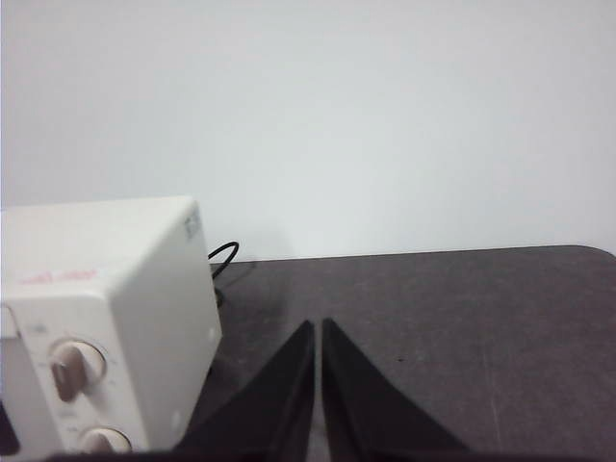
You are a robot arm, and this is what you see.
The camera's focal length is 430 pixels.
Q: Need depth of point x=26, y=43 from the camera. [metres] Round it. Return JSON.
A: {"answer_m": 0.65}
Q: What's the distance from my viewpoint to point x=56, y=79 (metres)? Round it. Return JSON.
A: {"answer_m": 0.67}
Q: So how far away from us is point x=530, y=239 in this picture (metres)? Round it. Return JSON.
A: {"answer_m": 0.75}
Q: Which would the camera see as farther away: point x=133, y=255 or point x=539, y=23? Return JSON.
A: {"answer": "point x=539, y=23"}
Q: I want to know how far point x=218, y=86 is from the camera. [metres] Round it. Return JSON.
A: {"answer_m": 0.67}
